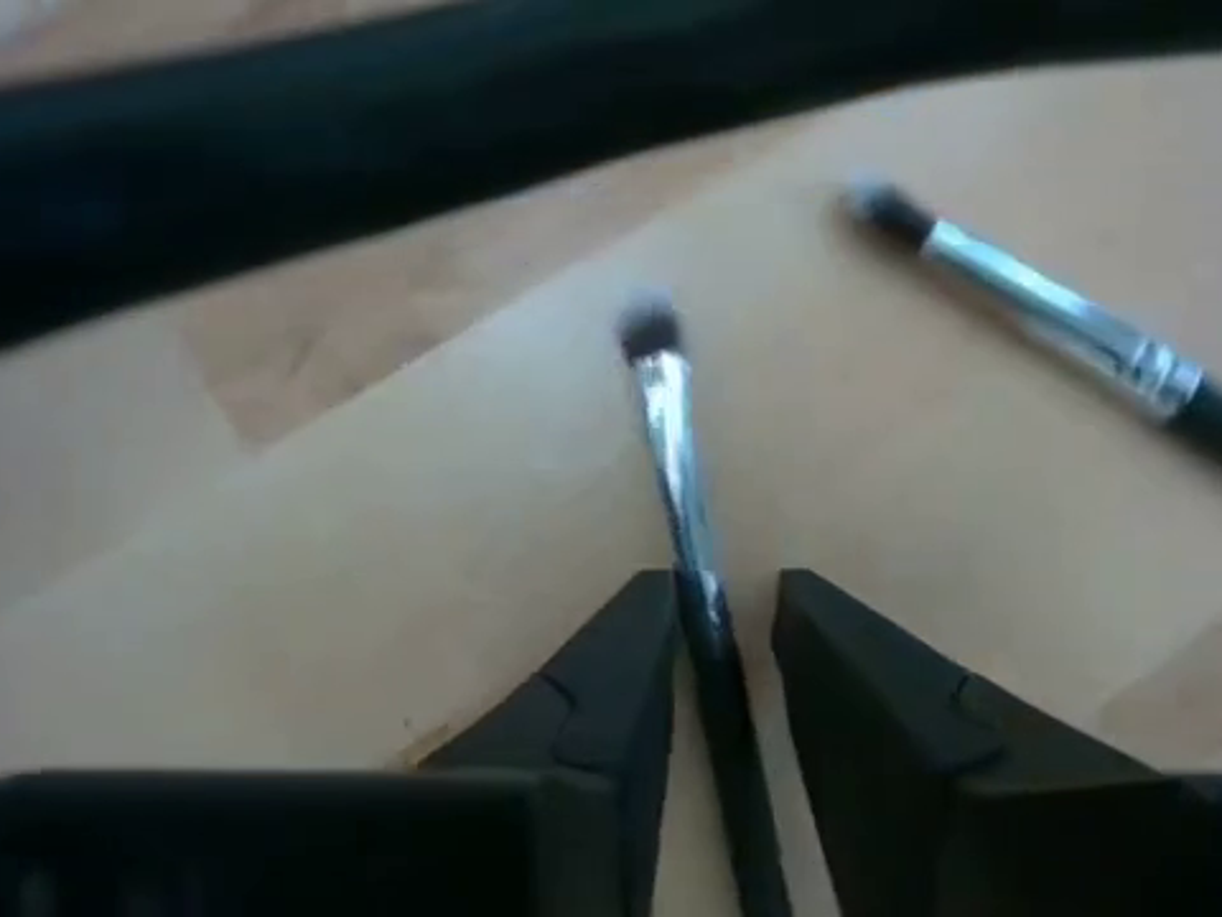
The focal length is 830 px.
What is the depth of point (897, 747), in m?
0.068
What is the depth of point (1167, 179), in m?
0.107
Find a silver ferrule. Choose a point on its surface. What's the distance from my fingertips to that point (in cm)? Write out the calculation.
Where the fingertips would meet: at (733, 611), depth ≈ 11.0 cm
Silver ferrule: at (1141, 368), depth ≈ 10.6 cm
Forward = object depth - fingertip depth = 10.6 - 11.0 = -0.4 cm
Right of the fingertips ≈ 5.3 cm
Down from the fingertips ≈ -3.2 cm
Total distance = √(forward² + right² + down²) = √((-0.4)² + 5.3² + (-3.2)²) = 6.2 cm
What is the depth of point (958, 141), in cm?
10.7
